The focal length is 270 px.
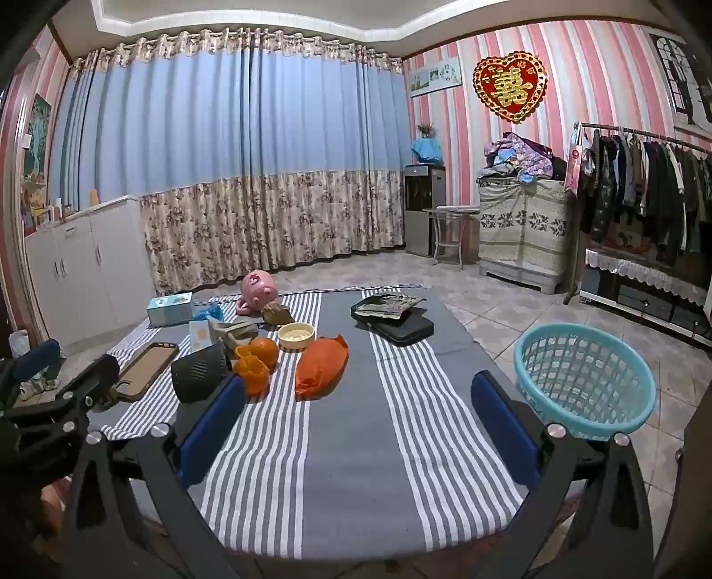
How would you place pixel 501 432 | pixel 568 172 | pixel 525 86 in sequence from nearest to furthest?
pixel 501 432
pixel 568 172
pixel 525 86

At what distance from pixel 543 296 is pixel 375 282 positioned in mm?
1348

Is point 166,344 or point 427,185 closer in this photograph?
point 166,344

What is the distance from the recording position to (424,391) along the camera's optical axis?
0.999 feet

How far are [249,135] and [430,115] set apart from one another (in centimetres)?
204.2

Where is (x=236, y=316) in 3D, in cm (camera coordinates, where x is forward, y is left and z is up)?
(53.6, 25.2, -5.1)

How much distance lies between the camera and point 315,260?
2.931 metres

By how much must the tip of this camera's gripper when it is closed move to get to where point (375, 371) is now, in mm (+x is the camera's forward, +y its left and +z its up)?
(225, -24, -68)

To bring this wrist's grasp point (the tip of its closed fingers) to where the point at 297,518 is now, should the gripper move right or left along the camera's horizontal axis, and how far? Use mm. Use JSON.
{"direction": "left", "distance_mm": 47}

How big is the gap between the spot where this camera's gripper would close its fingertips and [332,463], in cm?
14.5

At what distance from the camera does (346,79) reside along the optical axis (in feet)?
7.711

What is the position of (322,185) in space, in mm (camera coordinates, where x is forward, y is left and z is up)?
(2617, 336, 1083)

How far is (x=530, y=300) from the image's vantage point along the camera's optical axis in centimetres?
166.3

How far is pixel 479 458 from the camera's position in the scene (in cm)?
19.9

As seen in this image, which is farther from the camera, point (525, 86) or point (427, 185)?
point (427, 185)

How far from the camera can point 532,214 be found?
169.2cm

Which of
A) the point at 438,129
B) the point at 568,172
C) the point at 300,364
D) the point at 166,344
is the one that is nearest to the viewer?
the point at 300,364

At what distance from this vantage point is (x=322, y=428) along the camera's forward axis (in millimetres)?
260

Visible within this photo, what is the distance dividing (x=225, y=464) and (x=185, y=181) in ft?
7.887

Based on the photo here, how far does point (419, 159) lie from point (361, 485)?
123.21 inches

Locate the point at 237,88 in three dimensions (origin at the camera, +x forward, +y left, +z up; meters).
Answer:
(1.828, 1.088, 1.878)

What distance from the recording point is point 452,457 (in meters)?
0.208

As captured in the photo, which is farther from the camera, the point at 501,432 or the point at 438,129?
the point at 438,129

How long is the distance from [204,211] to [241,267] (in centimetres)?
63.7

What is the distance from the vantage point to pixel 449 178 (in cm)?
275.7

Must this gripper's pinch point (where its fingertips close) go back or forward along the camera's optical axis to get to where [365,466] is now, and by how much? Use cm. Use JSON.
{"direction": "forward", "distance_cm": 7.9}

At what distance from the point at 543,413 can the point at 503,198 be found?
6.855 feet
